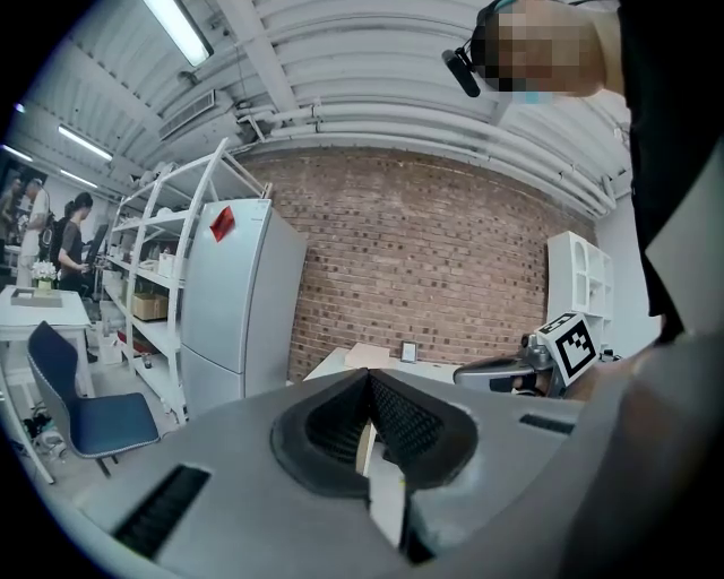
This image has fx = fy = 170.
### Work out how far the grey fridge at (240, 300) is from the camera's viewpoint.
26.5 in

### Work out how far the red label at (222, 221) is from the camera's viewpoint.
27.4 in

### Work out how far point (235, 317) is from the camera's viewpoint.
26.3 in

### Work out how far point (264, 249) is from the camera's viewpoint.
29.3 in

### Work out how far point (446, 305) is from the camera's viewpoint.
47.1 in

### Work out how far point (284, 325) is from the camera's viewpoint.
42.2 in

